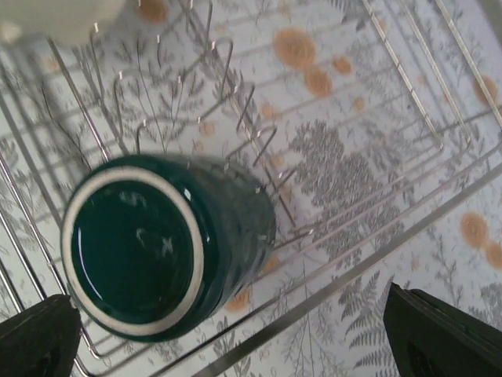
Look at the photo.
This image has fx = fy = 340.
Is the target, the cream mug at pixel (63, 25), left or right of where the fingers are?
Left, I think.
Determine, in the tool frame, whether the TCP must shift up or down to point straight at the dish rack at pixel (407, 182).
It's down in the gripper's frame.
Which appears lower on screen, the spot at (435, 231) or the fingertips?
The fingertips are lower in the 2D image.
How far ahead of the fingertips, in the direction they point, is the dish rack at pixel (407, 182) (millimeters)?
About 257 mm, forward only.
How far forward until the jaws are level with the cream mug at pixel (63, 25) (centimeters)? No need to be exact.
14 cm along the approach axis.
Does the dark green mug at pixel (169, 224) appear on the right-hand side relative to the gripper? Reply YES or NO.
NO
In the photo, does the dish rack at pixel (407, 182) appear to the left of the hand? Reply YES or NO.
NO
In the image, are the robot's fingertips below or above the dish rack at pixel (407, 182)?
The robot's fingertips appear below the dish rack at pixel (407, 182) in the image.
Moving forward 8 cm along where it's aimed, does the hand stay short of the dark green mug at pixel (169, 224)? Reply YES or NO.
NO
